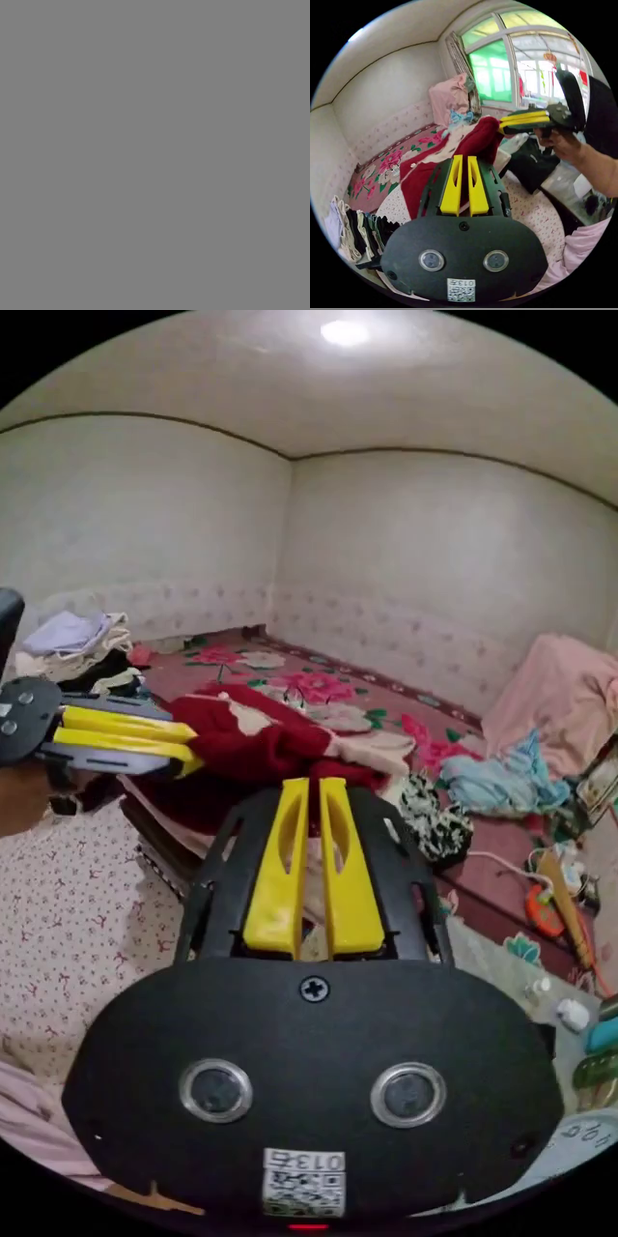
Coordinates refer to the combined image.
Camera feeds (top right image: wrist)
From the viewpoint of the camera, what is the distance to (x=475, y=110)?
1222 mm

